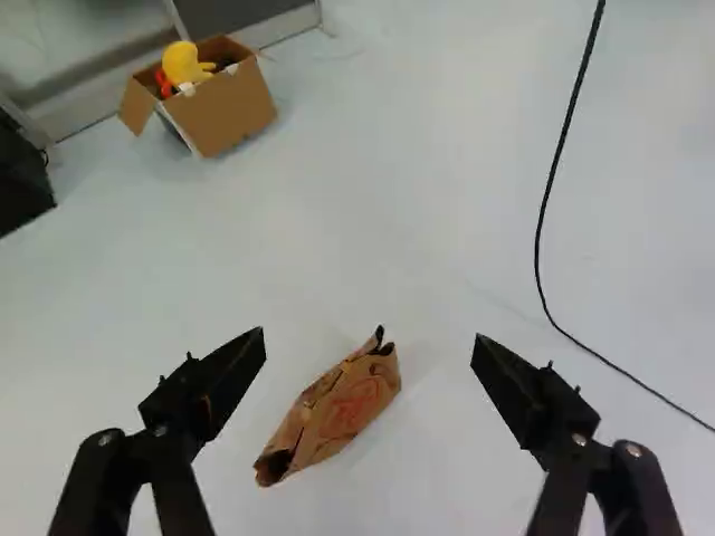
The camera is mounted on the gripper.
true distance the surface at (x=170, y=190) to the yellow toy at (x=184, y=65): 53.5 centimeters
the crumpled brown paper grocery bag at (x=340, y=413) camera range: 67.1 centimeters
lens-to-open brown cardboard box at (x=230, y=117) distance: 131.5 centimeters
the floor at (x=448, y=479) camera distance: 80.2 centimeters
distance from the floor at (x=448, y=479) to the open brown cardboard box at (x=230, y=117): 175.1 centimeters
